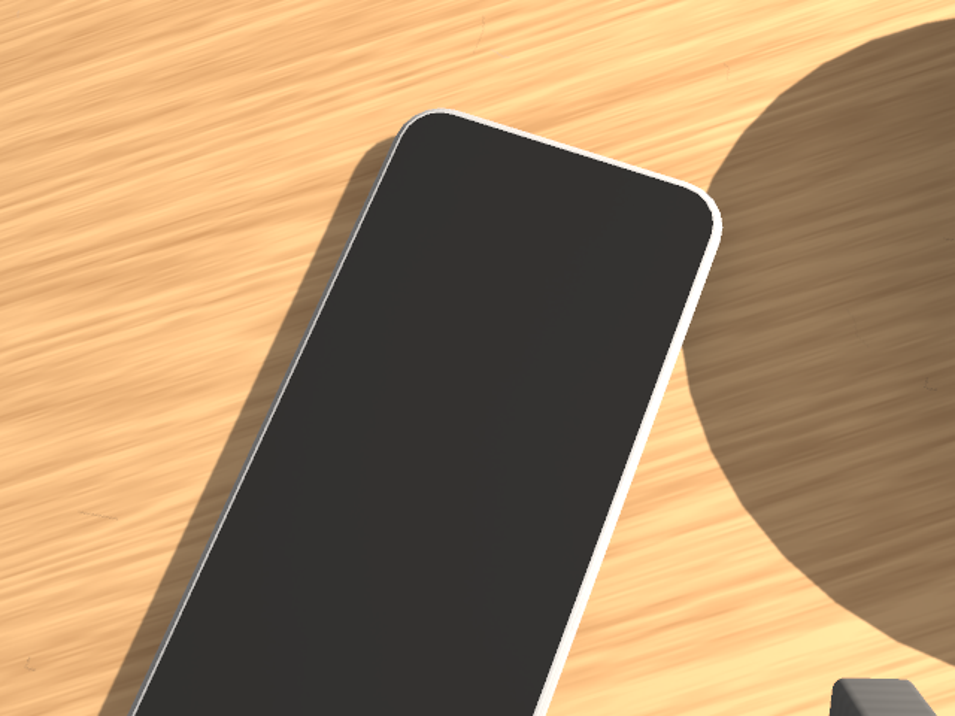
Operator: Left or right of the gripper: the spot at (x=18, y=487)?
Robot: left
Operator: Left or right of the gripper: the spot at (x=725, y=701)?
Robot: right
Operator: Determine the lateral and vertical displacement of the end effector required to align it with the phone near (x=446, y=437) in the gripper's frame. (Unit: centimetres) Round it. Number only. Count right and down as positive.
Robot: [0, -1]
Operator: how much further does the gripper need to advance to be level with the phone near (x=446, y=437)
(Unit: centimetres) Round it. Number only.
Robot: 7
Operator: For alignment with the spot at (x=431, y=369), how much vertical motion in the tool frame does the gripper need? (Unit: centimetres) Round it. Number only. Positive means down.
Robot: -2
Operator: Along the direction of approach, how far does the spot at (x=725, y=701) lie ahead of the tips? (Unit: centimetres) Round it. Number only.
Robot: 5
